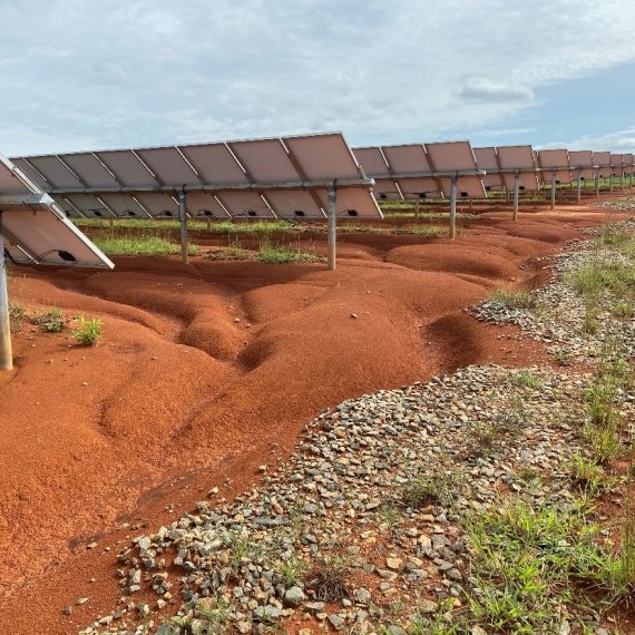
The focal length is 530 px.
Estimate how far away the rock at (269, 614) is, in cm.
321.7
